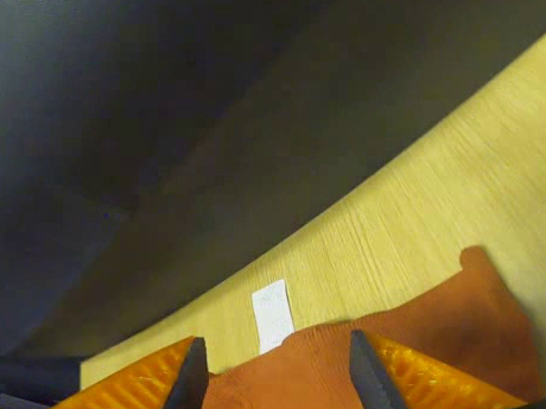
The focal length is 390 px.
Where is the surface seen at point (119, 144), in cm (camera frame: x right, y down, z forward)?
(-9.6, -4.2, 22.2)

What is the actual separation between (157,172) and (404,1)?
0.684 feet

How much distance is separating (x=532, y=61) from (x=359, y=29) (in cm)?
21.6

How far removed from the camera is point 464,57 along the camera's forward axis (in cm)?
26.1

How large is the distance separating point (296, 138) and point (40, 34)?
0.623ft

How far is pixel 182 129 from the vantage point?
0.231 meters

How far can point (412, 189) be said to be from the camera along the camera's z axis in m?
0.339

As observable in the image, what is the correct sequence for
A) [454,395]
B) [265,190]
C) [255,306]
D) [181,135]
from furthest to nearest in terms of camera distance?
[255,306] → [265,190] → [181,135] → [454,395]

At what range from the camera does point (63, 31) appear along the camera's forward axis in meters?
0.152

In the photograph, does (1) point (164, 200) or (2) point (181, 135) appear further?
(1) point (164, 200)

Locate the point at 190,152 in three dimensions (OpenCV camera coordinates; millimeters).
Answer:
(-56, -39, 250)

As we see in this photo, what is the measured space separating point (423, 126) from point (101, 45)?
0.925 feet

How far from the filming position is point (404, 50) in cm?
23.2

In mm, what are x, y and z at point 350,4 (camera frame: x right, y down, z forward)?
(45, -129, 187)

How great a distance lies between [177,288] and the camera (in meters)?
0.444

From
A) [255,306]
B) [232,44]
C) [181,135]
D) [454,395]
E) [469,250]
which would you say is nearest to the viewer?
[454,395]

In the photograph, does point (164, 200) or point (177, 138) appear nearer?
point (177, 138)

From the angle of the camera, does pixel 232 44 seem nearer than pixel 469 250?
Yes

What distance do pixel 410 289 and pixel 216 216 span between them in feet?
0.587

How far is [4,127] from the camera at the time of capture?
0.185 metres

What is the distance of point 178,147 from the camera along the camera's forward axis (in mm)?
242

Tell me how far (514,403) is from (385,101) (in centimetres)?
25.2

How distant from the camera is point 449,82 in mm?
284
